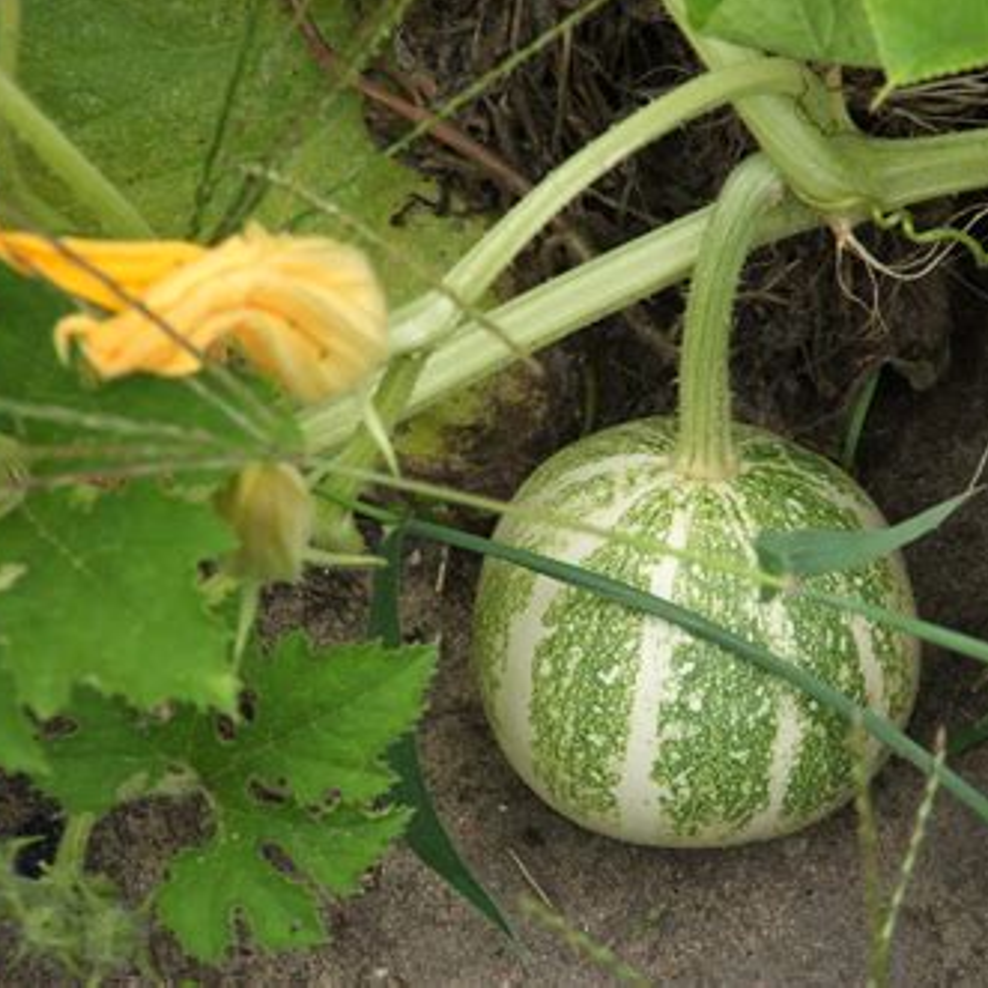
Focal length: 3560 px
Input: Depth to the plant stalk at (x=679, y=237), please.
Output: 104 centimeters, roughly.
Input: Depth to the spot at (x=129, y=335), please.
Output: 82 centimeters, roughly.
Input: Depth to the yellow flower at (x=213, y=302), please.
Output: 82 centimeters, roughly.
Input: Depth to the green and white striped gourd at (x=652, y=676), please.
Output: 107 centimeters, roughly.
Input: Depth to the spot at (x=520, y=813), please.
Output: 118 centimeters, roughly.
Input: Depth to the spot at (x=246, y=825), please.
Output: 96 centimeters, roughly.
